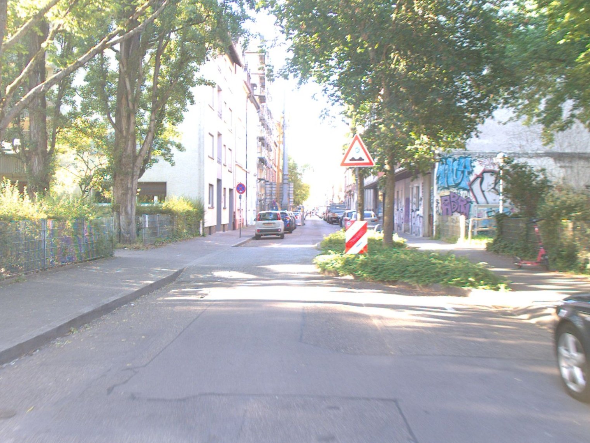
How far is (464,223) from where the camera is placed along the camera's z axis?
2668 cm

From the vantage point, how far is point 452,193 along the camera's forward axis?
1245 inches

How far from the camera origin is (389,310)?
10107mm

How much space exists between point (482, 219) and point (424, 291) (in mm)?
14518

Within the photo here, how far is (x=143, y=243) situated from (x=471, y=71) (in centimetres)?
1309

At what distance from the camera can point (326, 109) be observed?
18114 mm

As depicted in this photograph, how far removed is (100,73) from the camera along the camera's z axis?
2211 cm

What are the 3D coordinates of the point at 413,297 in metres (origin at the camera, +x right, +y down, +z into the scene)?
(2.22, 1.34, 11.86)

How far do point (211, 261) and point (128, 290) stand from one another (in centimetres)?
657

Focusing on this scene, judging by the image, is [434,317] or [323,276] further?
[323,276]

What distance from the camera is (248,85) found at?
171ft

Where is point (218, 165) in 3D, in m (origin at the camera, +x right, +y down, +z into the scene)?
(-4.72, -3.28, 38.53)

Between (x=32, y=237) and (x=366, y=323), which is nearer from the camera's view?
(x=366, y=323)

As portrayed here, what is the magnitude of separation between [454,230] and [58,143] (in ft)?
59.7

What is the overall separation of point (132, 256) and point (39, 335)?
1185 centimetres

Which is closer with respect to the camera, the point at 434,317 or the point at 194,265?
the point at 434,317

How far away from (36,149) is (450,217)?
59.5 ft

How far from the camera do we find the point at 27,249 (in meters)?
12.9

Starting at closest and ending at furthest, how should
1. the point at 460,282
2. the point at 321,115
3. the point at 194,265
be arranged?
the point at 460,282, the point at 194,265, the point at 321,115

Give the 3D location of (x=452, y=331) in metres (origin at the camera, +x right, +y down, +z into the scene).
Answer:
(2.07, 1.39, 8.39)

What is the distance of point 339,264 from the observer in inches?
587

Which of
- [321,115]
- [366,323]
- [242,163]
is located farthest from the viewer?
[242,163]

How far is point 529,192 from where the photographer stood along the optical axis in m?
18.8
